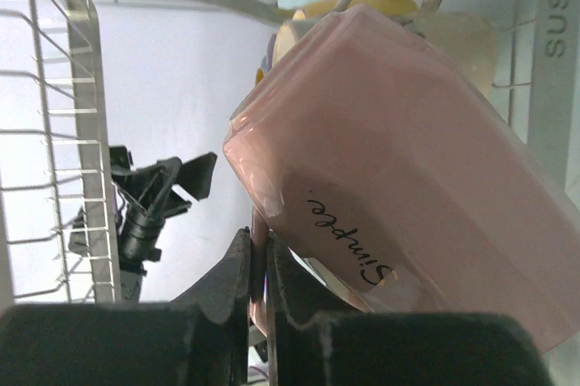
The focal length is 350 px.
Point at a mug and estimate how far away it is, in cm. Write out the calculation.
Pixel: (411, 184)
Edges: (278, 62), (558, 342)
Size in the image = √((558 - 278)² + (342 - 62)²) = 396 px
Physical size ≈ 11.7 cm
Distance from the camera = focal length · physical size / size in the image = 350 · 11.7 / 396 = 10.3 cm
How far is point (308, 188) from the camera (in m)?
0.098
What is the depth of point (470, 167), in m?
0.096
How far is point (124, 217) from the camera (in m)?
0.523
